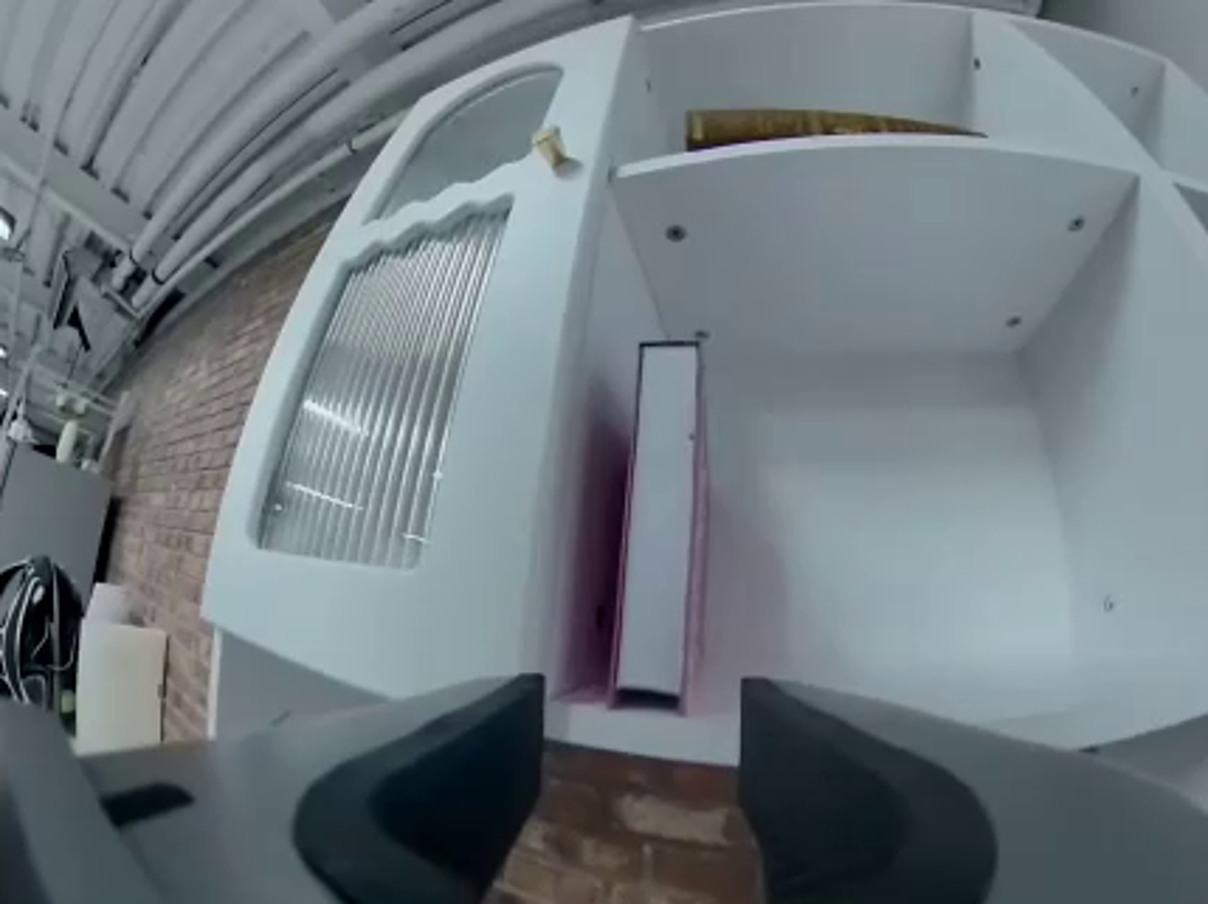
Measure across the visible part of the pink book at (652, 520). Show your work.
Actual span ≈ 3.1 cm
Edges: (625, 518), (701, 525)
Span in the image = sqrt((701 - 625)^2 + (525 - 518)^2) = 76 px
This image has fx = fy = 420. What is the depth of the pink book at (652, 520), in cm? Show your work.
Depth = focal length * actual span / span in the image = 420 * 3.1 / 76 = 17.1 cm
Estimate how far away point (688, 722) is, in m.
0.143
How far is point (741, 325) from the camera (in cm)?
39.1
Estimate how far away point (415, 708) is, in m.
0.066
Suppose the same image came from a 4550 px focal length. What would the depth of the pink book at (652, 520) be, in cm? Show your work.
Depth = focal length * actual span / span in the image = 4550 * 3.1 / 76 = 185.6 cm
